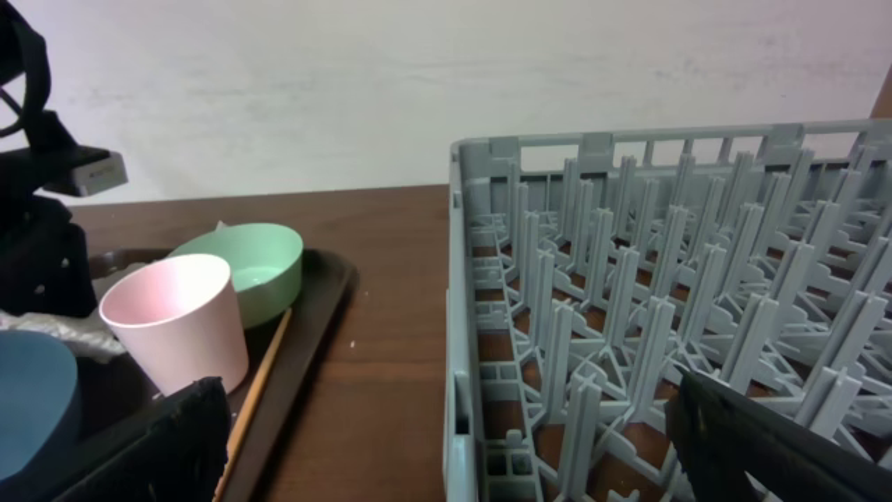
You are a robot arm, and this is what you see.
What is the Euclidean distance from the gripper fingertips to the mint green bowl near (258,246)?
38.4 cm.
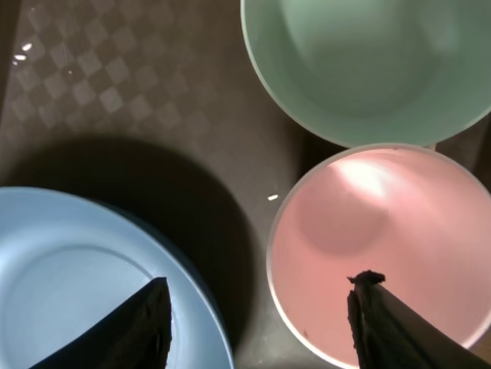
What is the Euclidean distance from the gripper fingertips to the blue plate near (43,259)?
17.6 cm.
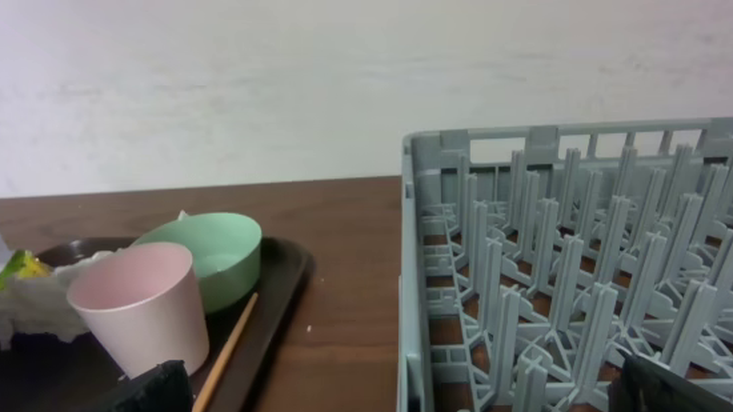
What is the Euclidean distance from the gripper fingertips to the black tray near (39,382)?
35.2 cm.
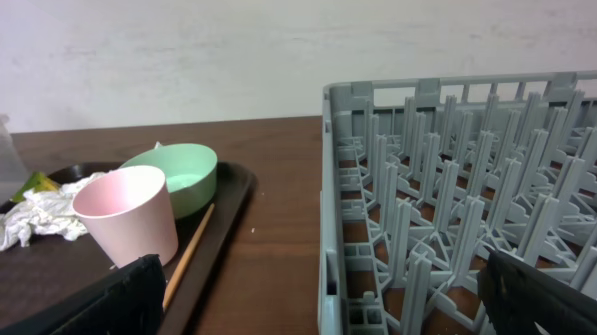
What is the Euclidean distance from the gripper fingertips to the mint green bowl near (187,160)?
38.3 cm.
